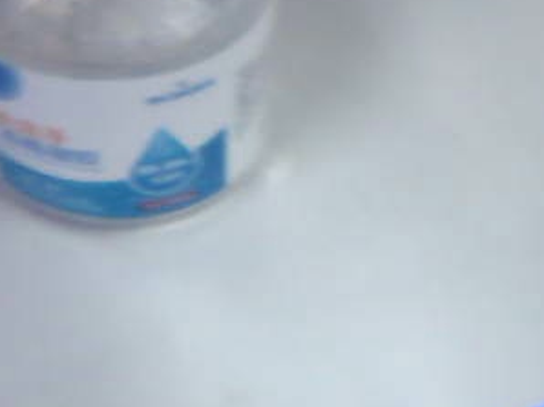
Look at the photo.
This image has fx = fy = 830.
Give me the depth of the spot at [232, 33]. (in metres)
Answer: Approximately 0.210 metres.
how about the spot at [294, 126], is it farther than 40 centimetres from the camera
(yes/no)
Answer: no
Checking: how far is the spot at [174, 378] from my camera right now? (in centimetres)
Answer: Maybe 22.6 centimetres.
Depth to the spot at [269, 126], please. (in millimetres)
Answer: About 277 millimetres.
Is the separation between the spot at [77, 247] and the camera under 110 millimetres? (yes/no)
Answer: no
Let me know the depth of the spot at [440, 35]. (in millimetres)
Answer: Depth: 305 millimetres.
